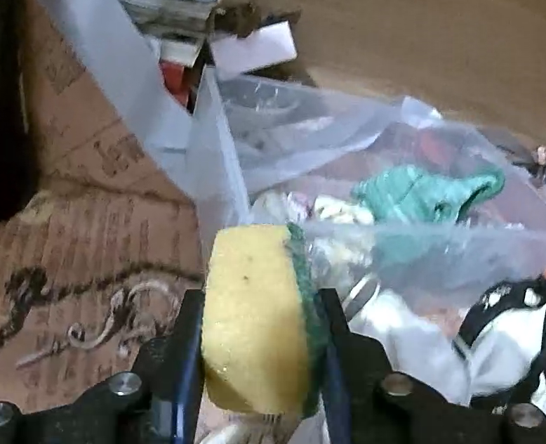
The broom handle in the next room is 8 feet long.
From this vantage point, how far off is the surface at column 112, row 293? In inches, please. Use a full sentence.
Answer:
The surface at column 112, row 293 is at a depth of 8.5 in.
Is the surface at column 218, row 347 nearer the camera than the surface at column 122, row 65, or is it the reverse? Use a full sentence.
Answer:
Weighing the surface at column 218, row 347 against the surface at column 122, row 65 for camera distance, the nearer is the surface at column 218, row 347.
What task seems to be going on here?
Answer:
A gripper seems to be holding a sponge-like block near a clear plastic bin, perhaps to put it inside.
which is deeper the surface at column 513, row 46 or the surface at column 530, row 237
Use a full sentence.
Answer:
Between the surface at column 530, row 237 and the surface at column 513, row 46, the one that lies farther from the camera is the surface at column 513, row 46.
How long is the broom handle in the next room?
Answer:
The broom handle is 8 feet long.
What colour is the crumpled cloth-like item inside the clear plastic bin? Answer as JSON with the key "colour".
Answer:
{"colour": "green"}
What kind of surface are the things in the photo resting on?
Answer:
They are resting on a brown surface with dark, swirling marks.
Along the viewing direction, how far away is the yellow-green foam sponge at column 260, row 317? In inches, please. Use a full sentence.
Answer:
Looking through the camera, the yellow-green foam sponge at column 260, row 317 is about 4.0 in away.
